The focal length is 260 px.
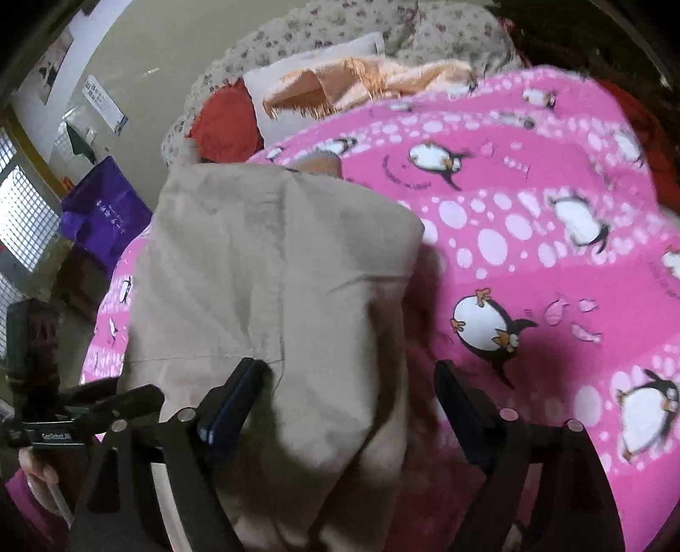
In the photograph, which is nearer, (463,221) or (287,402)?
(287,402)

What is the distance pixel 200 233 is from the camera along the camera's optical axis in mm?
148

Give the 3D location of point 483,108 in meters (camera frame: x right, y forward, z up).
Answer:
(0.153, 0.204, 0.199)

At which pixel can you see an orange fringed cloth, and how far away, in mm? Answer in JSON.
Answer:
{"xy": [361, 80], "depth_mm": 399}

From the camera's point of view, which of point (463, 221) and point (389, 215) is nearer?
point (389, 215)

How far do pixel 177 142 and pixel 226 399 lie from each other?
1104 mm

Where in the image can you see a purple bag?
(101, 212)

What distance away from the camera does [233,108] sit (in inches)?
22.71

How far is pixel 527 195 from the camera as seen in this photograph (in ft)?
0.46

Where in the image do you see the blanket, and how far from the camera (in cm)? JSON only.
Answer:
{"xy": [530, 220], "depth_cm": 13.4}

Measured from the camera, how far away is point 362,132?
243mm

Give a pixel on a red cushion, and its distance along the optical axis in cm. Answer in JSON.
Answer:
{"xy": [225, 122], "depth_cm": 59.5}

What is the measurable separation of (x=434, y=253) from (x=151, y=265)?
203 mm

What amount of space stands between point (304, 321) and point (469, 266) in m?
0.10

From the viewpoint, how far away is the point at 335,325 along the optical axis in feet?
0.33

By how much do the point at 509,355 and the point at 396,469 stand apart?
8.8 cm

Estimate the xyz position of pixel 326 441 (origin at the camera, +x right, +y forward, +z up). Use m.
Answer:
(-0.007, 0.087, -0.057)

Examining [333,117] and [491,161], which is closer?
[491,161]

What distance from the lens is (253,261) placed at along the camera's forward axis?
130 mm

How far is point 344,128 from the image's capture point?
26.9cm

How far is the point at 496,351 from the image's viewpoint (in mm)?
128

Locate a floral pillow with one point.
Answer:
(323,29)
